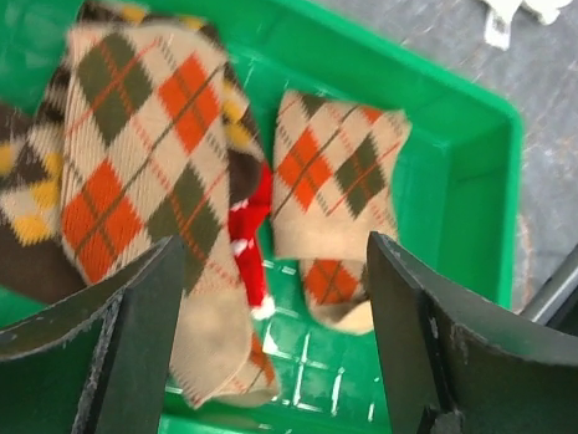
From the lens, the green tray located at (461, 111) is about 13.4 inches away.
The green tray located at (461, 111) and point (4, 121) are 11.1 inches apart.
Comparing how far point (19, 189) and point (261, 258) are from the camera, the nearer is point (19, 189).
